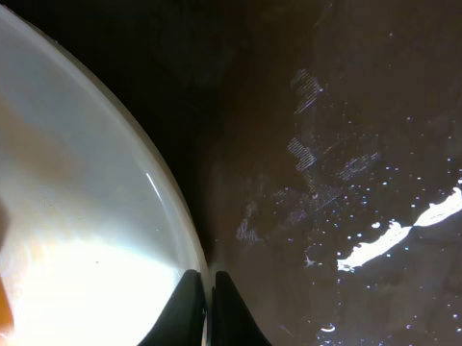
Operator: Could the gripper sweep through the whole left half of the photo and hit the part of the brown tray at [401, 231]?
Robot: No
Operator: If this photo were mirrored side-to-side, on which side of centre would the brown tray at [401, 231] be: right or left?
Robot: Left
